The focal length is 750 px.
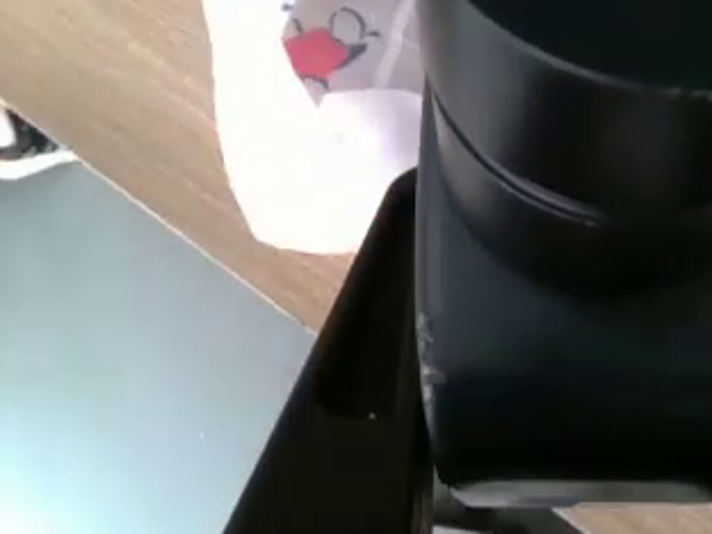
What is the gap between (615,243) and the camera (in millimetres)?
60

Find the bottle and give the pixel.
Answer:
[651, 115]

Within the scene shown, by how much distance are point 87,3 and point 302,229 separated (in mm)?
299

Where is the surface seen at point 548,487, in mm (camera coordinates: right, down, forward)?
(21, 24, 80)

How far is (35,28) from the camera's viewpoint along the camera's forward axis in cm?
60.2

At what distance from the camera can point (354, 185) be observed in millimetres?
384

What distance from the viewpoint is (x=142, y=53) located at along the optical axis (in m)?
0.55

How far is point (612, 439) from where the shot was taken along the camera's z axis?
0.07 metres

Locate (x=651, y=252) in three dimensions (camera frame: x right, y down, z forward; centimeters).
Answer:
(2.5, -0.1, 6.1)

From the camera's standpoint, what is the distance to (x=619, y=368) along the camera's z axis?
0.07m

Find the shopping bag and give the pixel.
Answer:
(311, 23)

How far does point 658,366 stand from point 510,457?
0.059 feet

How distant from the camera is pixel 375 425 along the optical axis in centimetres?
8.4

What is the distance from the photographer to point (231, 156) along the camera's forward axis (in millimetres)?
419
